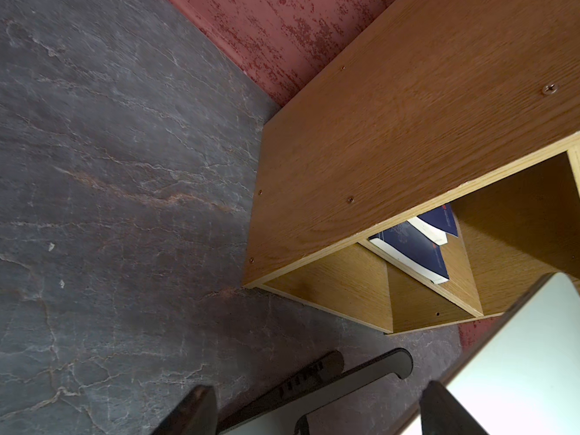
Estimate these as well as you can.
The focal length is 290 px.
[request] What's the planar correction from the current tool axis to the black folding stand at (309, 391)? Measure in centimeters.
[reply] 0.8 cm left / 17.2 cm down.
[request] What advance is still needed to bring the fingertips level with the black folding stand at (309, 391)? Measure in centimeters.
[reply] 12.6 cm.
